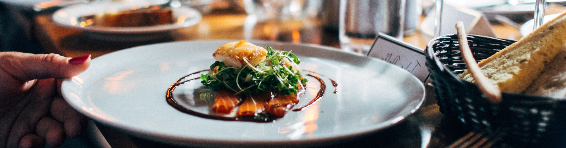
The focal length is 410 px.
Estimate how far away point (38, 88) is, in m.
0.35
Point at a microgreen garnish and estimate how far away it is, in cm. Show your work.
Position in the image: (259, 74)
Edge pixels: (202, 79), (300, 71)
Size in the image = √((300 - 202)² + (79 - 71)²) = 98 px
True size ≈ 8.0 cm
Depth = focal length · true size / size in the image = 410 · 8.0 / 98 = 33.5 cm
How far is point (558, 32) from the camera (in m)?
0.25
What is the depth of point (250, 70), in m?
0.34
